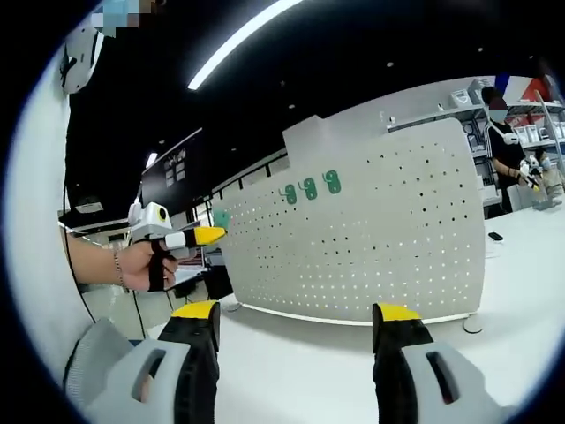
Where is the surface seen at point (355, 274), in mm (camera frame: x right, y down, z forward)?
(124, 114, 347)

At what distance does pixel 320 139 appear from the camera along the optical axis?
9.191 feet

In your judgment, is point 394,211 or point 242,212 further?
point 242,212

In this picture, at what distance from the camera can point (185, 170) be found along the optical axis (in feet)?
2.499

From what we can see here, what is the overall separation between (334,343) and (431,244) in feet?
0.878

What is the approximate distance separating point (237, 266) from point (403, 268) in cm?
47.7

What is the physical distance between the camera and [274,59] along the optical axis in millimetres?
1679

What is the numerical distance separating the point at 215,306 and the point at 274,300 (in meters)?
0.434

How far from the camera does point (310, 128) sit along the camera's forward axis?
9.424 ft

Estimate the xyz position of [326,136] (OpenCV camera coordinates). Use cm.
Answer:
(54.0, -132.1, 282.7)

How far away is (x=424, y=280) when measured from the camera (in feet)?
0.871

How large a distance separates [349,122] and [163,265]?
3.065 m

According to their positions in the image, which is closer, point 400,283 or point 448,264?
point 448,264

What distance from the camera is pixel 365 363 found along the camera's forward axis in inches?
8.98

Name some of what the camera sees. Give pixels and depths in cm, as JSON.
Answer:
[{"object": "white table", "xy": [308, 370], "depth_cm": 24.8}]

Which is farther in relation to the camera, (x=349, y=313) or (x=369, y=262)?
(x=349, y=313)

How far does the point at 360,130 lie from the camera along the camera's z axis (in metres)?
2.540

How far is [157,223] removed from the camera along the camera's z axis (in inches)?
10.43
